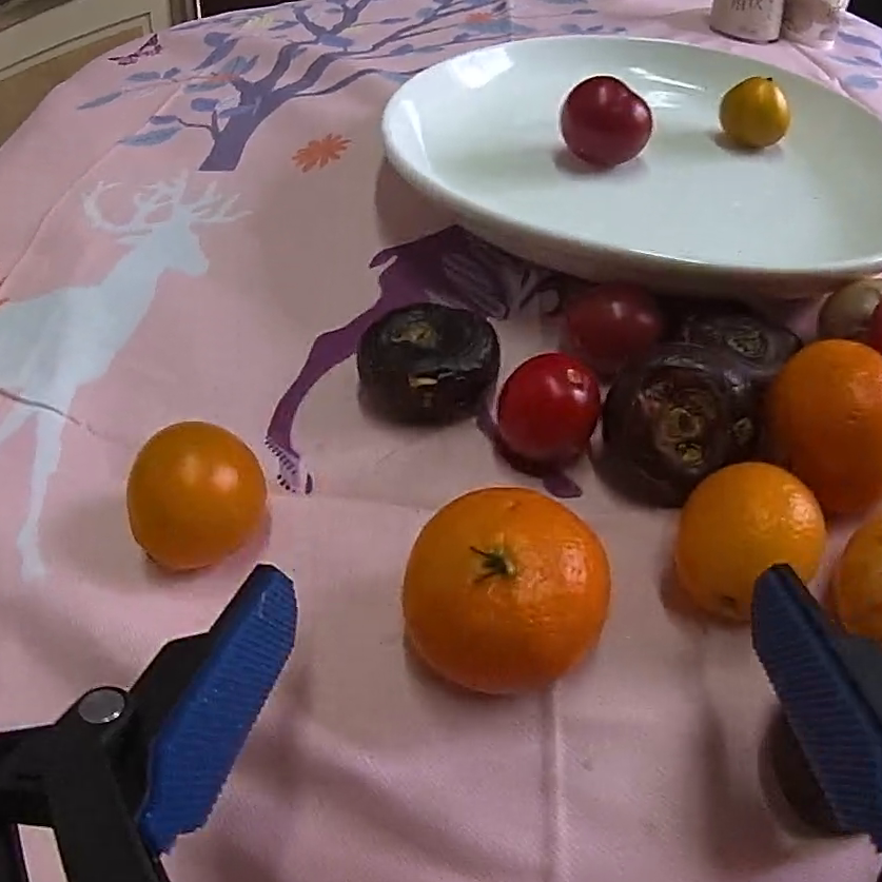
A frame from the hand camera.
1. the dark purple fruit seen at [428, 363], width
4.1 cm.
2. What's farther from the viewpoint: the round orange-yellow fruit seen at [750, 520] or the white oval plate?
The white oval plate.
